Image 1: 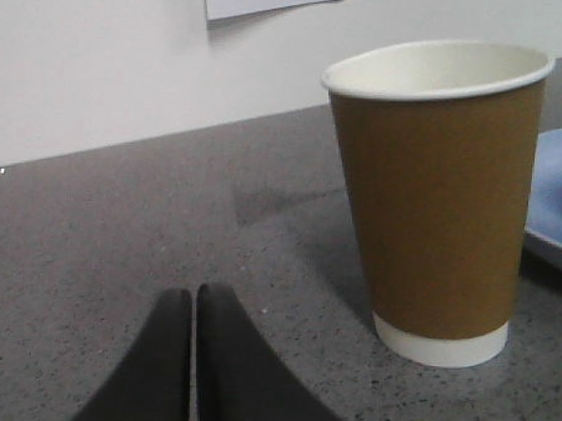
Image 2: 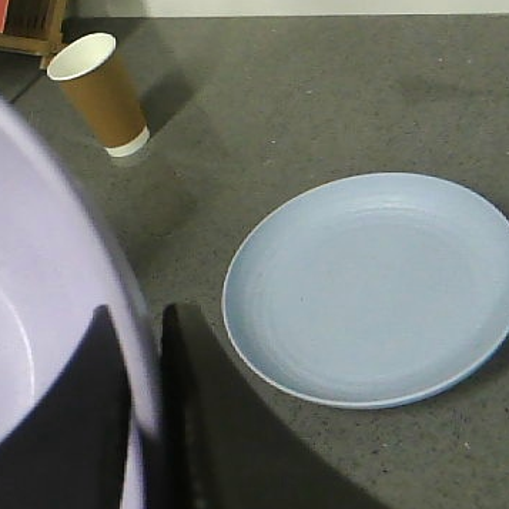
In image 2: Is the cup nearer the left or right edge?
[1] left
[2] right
[1]
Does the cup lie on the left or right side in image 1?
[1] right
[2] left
[1]
